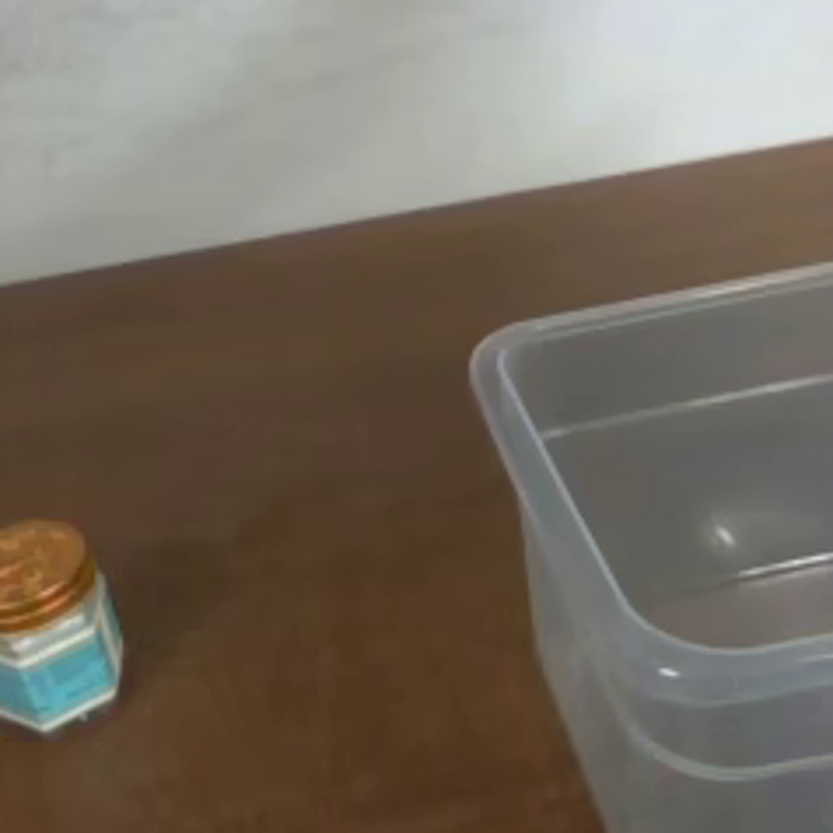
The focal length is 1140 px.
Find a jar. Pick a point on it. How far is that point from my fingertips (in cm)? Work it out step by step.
Where the fingertips would meet: at (311, 769), depth ≈ 9.5 cm
Jar: at (43, 642), depth ≈ 31.5 cm
Ahead = object depth - fingertip depth = 31.5 - 9.5 = 22.0 cm
Right of the fingertips ≈ -7.6 cm
Down from the fingertips ≈ 4.3 cm
Total distance = √(ahead² + right² + down²) = √(22.0² + (-7.6)² + 4.3²) = 23.7 cm
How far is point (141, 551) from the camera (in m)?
0.401
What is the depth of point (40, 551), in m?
0.325
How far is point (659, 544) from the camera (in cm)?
34.0
